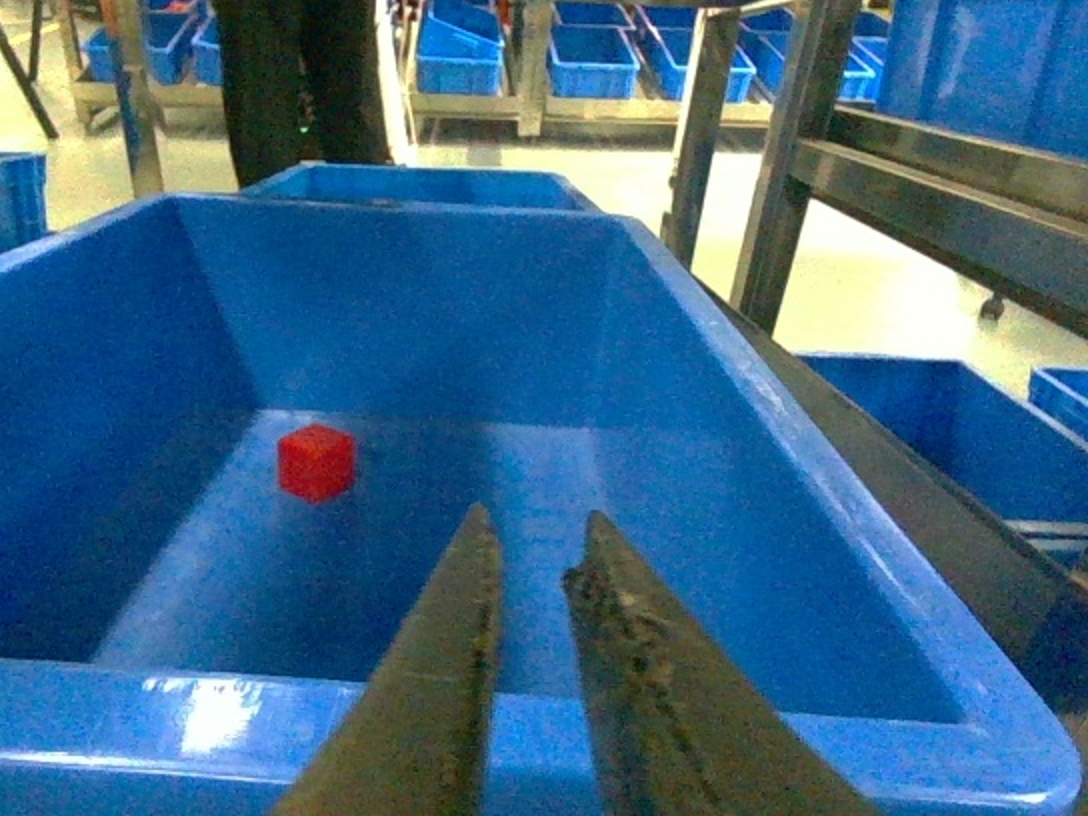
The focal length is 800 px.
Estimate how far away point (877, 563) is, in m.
0.195
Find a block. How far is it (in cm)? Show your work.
Pixel: (315, 465)
Opposite edges: (317, 423), (317, 503)
Size in pixels = 503 - 423 = 80 px
True size ≈ 5.3 cm
Distance = focal length × true size / size in pixels = 800 × 5.3 / 80 = 53.0 cm
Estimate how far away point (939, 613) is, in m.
0.177
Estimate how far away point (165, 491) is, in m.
0.518
